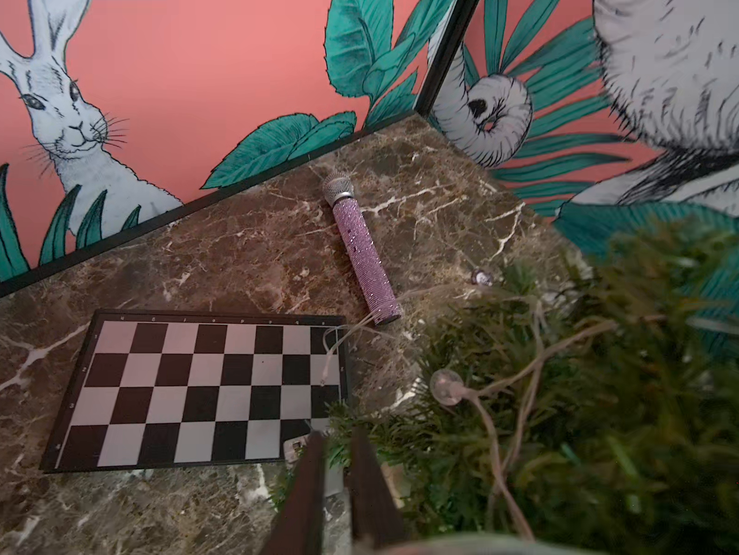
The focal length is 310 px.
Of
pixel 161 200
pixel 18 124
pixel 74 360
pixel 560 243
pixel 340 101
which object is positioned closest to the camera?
pixel 18 124

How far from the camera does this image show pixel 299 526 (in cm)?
6.1

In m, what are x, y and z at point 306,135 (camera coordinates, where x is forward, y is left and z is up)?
(0.562, 0.120, 0.248)

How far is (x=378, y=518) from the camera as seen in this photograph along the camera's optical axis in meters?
0.064

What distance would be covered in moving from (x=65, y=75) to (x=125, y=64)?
5.5 cm

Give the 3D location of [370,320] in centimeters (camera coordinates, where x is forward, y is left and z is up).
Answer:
(42.6, 0.2, -5.4)

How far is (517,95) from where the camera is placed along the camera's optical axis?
24.95 inches

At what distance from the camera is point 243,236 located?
17.21 inches

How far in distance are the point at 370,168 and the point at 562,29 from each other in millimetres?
375

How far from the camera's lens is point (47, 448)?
0.247 metres

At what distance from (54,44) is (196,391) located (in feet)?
1.082

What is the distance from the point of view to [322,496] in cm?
7.6

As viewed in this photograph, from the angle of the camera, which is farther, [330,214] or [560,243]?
[560,243]

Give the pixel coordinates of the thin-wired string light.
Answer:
(446, 387)

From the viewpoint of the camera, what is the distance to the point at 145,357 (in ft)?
0.992

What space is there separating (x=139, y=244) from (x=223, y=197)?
13.6 centimetres

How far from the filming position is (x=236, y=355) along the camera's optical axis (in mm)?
329

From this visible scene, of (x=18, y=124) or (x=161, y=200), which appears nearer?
(x=18, y=124)
